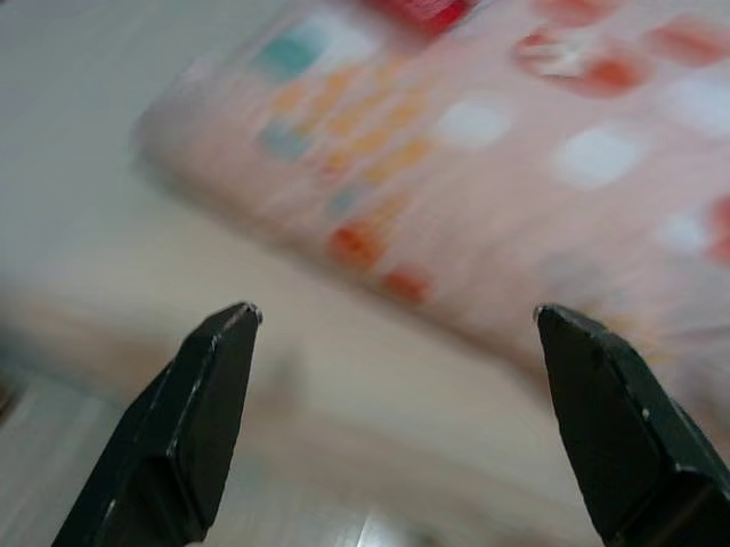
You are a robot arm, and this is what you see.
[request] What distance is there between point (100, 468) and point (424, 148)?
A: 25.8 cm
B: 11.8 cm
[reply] A
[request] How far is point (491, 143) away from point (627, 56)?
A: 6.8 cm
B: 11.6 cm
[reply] B
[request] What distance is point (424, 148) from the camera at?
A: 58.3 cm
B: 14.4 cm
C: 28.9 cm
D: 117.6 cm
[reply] C
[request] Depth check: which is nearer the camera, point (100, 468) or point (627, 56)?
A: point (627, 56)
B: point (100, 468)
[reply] B
